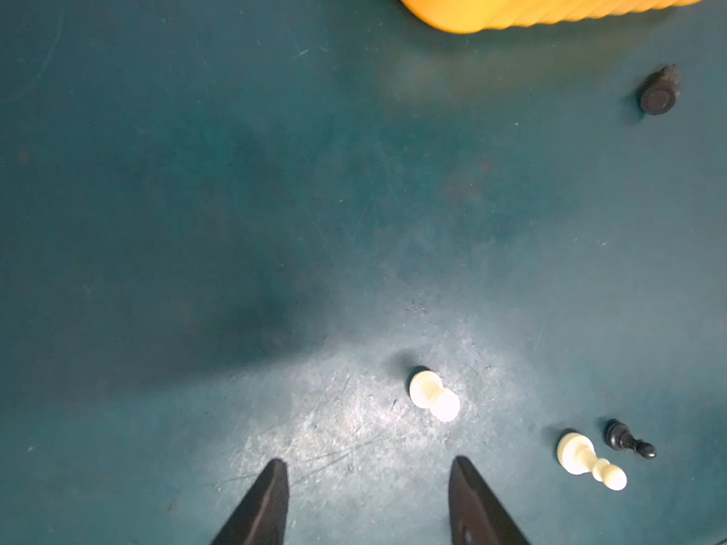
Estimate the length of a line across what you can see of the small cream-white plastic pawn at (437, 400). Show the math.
True span ≈ 2.6 cm
Endpoints: (414, 376), (453, 418)
Span in the image = √((453 - 414)² + (418 - 376)²) = 57 px
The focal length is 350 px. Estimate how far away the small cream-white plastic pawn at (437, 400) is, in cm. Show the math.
Depth = focal length · true span / span in the image = 350 · 2.6 / 57 = 16.0 cm
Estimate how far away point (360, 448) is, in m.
0.172
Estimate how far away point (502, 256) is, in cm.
18.6
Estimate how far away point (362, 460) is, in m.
0.173
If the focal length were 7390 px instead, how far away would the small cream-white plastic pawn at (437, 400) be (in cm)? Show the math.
Depth = focal length · true span / span in the image = 7390 · 2.6 / 57 = 337.1 cm
